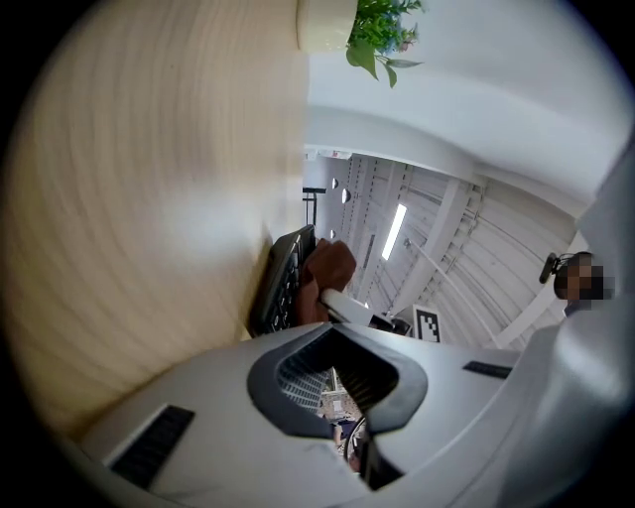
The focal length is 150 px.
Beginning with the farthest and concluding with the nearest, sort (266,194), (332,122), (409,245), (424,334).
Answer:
(409,245), (332,122), (424,334), (266,194)

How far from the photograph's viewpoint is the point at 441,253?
2.130 metres

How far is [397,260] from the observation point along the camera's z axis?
3530mm

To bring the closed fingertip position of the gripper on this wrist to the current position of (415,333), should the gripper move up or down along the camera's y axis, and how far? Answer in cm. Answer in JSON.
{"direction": "down", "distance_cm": 5.7}

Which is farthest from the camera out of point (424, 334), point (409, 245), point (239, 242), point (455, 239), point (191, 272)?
point (409, 245)

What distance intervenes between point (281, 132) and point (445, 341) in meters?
3.203

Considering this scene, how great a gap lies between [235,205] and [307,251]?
12.1 cm

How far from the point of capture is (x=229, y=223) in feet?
0.236

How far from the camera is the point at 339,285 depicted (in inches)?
8.39

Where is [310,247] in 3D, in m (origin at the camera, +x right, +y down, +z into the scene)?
(-0.026, -0.002, 0.201)

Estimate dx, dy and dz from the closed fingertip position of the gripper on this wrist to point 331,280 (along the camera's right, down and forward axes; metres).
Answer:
(-0.004, -0.009, 0.098)

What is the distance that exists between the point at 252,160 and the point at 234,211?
0.146 ft

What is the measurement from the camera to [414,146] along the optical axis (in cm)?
104.1

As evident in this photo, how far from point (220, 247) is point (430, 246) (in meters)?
2.651

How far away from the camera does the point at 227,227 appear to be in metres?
0.070

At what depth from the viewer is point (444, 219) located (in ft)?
5.986

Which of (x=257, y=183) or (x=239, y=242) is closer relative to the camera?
(x=239, y=242)

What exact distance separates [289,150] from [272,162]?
4.88 inches

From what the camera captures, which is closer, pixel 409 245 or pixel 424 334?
pixel 424 334

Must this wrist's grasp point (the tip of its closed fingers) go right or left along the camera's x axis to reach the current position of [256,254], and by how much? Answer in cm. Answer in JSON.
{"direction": "left", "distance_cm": 6.8}

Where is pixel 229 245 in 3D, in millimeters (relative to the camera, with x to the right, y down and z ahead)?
(-55, -2, 73)

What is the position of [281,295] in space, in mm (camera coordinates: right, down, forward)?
(-40, 40, 120)

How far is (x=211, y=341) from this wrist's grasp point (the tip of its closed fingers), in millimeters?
86

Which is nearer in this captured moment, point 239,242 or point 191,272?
point 191,272

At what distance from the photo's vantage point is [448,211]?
1729mm

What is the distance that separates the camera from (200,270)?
49 mm

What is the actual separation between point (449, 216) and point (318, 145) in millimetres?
1990
